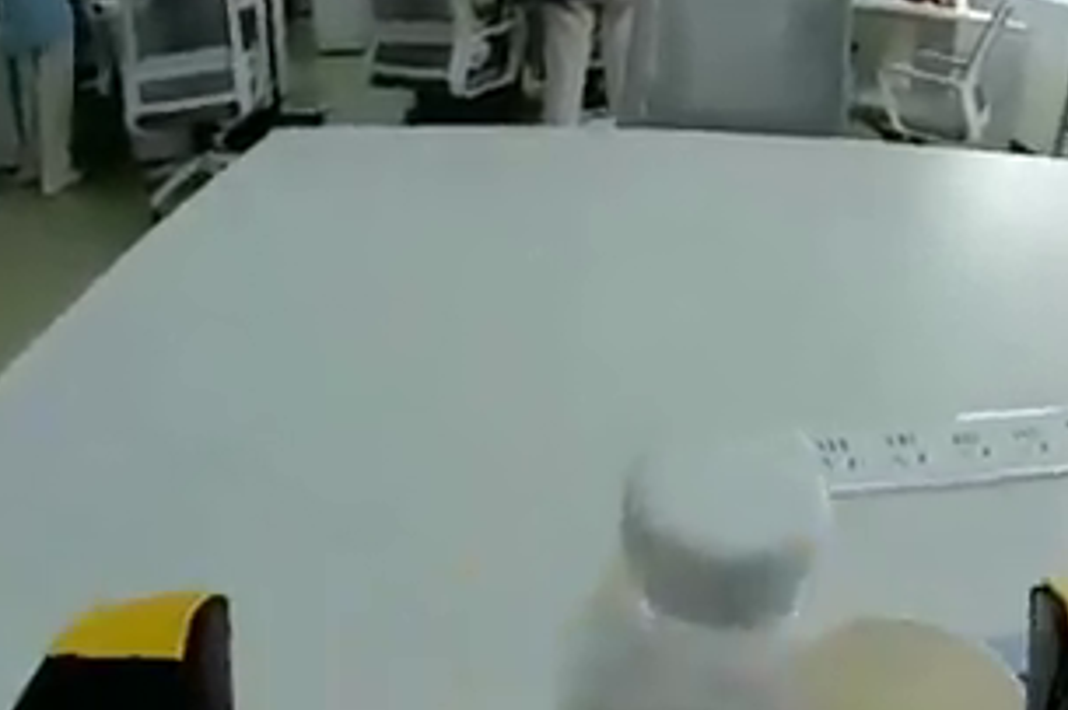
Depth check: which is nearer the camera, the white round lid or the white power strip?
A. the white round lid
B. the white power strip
A
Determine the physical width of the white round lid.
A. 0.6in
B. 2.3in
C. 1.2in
C
